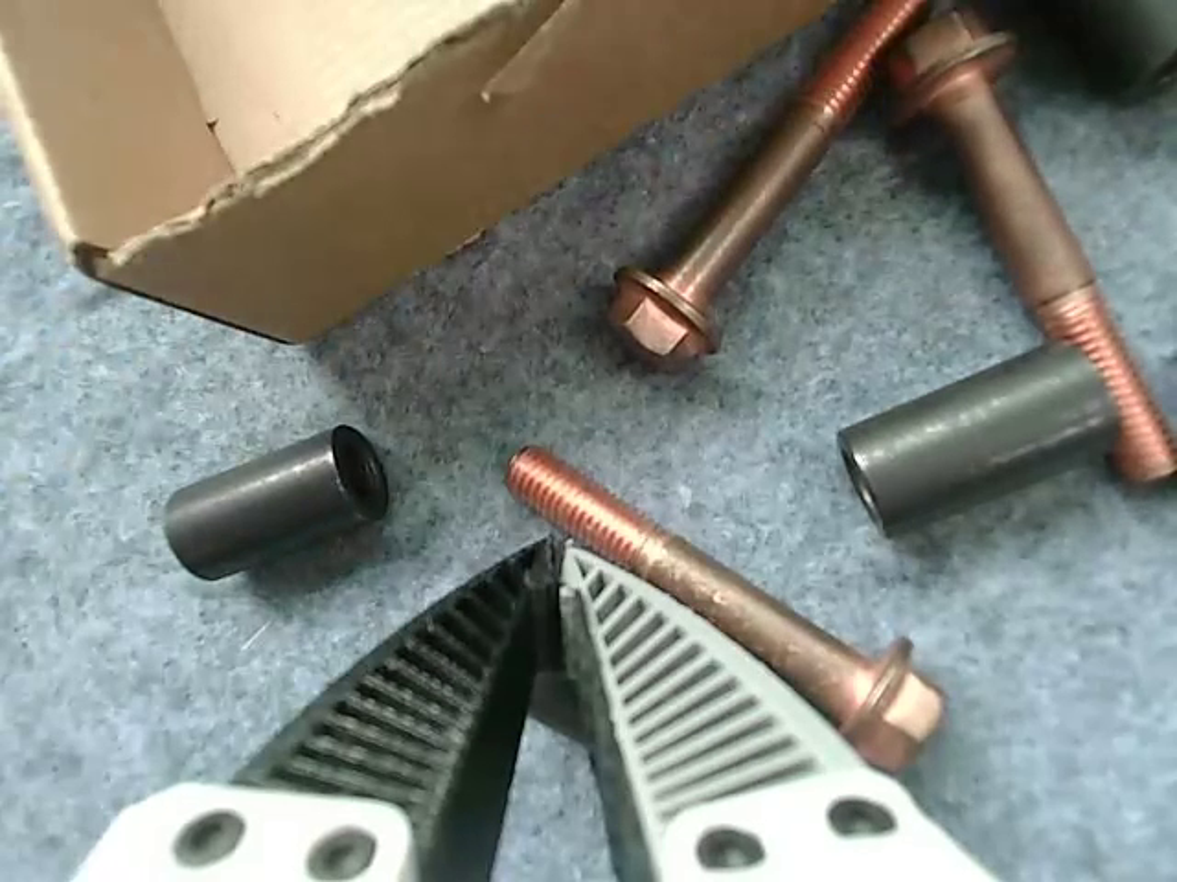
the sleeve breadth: 17 mm
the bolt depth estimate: 127 mm
